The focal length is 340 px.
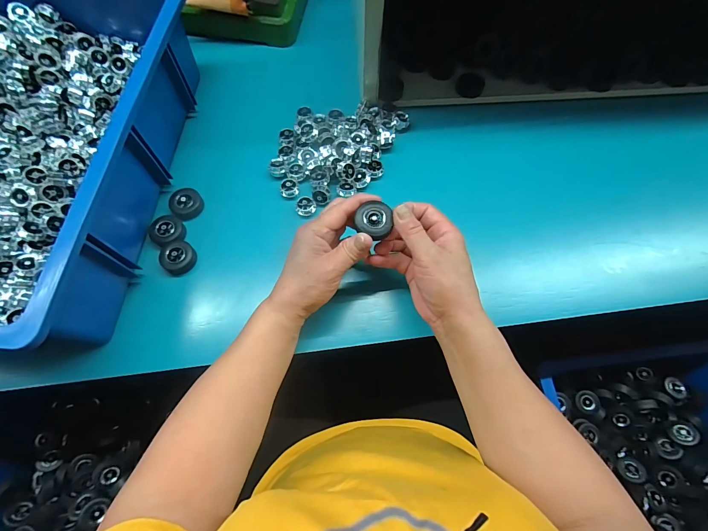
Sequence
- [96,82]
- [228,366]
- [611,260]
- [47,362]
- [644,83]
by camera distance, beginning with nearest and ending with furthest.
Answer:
[228,366], [47,362], [611,260], [96,82], [644,83]

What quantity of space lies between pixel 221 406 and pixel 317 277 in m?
0.135

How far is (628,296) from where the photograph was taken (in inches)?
15.11

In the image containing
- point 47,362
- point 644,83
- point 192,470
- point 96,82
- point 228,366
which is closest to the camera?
point 192,470

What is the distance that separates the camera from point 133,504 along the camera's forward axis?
0.814 ft

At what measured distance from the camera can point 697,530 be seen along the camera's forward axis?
486 millimetres

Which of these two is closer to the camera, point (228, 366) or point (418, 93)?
point (228, 366)

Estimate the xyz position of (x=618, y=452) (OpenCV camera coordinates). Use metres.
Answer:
(0.420, 0.297, 0.534)

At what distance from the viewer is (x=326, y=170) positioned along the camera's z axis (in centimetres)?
43.3

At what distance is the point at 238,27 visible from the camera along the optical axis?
21.39 inches

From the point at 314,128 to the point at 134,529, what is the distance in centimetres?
43.2

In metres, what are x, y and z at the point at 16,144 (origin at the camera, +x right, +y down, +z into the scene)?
(-0.410, -0.146, 0.409)

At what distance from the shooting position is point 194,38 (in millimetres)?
539

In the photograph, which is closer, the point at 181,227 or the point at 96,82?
the point at 181,227

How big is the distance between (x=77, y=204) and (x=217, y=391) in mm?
203

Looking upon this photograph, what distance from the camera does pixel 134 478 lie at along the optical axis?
0.860 ft

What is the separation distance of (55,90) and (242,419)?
1.609 feet

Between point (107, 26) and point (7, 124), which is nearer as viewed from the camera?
point (7, 124)

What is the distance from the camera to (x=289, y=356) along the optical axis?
1.096 feet

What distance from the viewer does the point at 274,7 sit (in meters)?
0.520

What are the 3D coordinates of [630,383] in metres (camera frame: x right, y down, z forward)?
(0.470, 0.201, 0.573)

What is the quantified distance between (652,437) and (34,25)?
110.0 centimetres

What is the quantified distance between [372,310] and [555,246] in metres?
0.252
